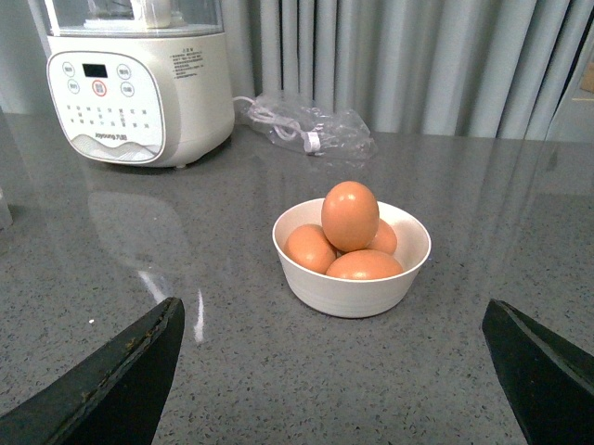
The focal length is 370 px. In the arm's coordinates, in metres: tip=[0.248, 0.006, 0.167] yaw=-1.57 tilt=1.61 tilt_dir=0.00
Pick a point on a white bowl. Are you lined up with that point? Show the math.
White bowl: pixel (353, 297)
Where the gripper would land if lowered straight down: below the image
Error right in the image: about 0.025 m
Error up in the image: about 0.114 m
Image right, in the arm's axes = (cos(yaw), sin(yaw)) = (cos(-1.57), sin(-1.57)) = (0.001, -1.000)
Image up, in the arm's axes = (-sin(yaw), cos(yaw)) = (1.000, 0.001)
Move = error right * image right + error up * image up = 0.025 * (0.001, -1.000) + 0.114 * (1.000, 0.001) = (0.114, -0.025) m
New position = tip + move = (0.248, 0.006) + (0.114, -0.025) = (0.362, -0.019) m
Length of the move = sqrt(0.114^2 + (-0.025)^2) = 0.117 m
Lined up (within 0.02 m)? 0.117 >= 0.02, so no
